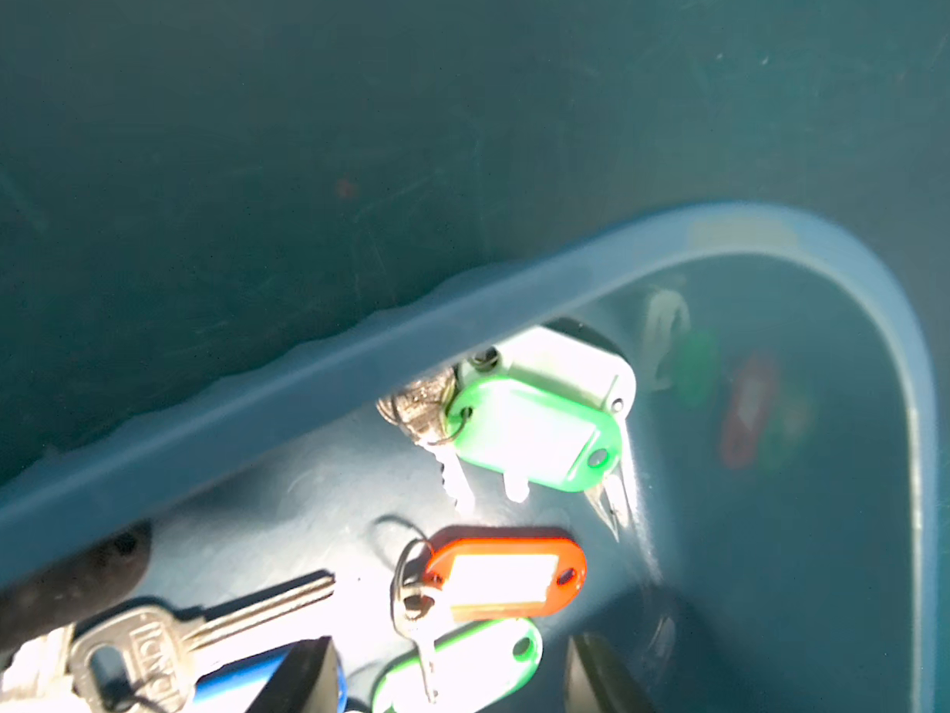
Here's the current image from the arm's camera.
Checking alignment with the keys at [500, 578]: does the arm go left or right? Right.
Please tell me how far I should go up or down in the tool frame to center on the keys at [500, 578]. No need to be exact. 3 cm down.
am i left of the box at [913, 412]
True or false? True.
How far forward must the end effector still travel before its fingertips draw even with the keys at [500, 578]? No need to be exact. 3 cm.
